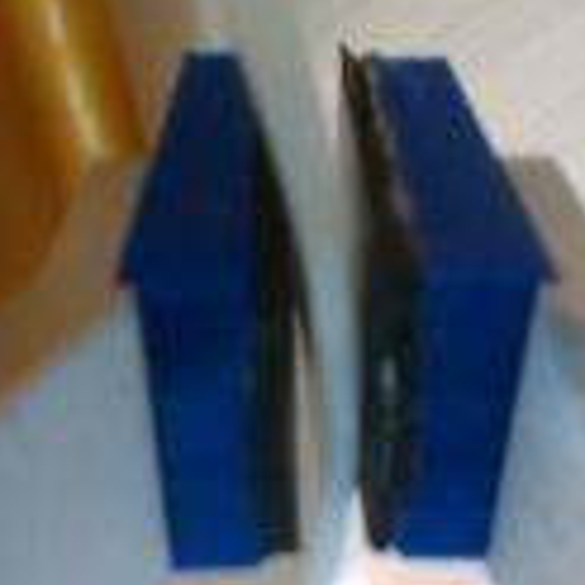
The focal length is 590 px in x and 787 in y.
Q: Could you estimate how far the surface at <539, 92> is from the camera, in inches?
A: 4.8 in
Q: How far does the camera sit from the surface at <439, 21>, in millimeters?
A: 112 mm
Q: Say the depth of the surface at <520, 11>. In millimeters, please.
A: 114 mm
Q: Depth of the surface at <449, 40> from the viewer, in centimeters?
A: 11.3 cm
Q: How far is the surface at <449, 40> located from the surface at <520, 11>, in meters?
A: 0.014 m
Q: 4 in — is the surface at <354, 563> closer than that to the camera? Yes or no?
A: No
